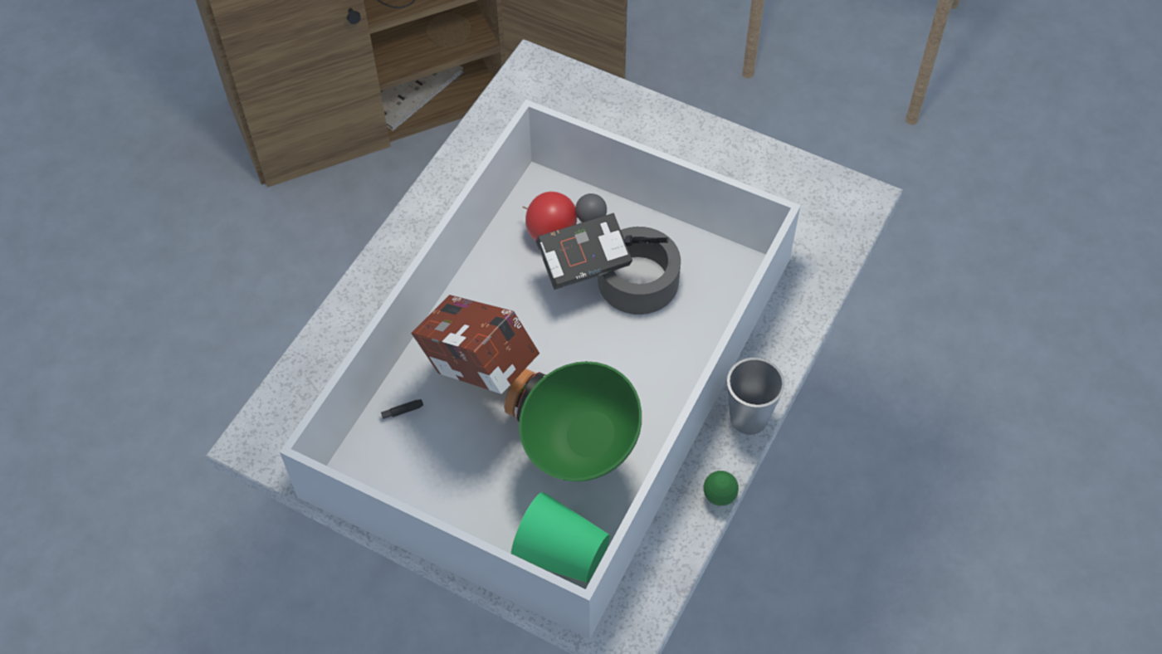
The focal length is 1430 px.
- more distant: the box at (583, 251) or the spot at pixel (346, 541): the spot at pixel (346, 541)
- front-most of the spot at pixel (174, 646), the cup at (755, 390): the cup at (755, 390)
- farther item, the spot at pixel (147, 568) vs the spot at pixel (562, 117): the spot at pixel (147, 568)
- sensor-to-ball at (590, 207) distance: 1.9 metres
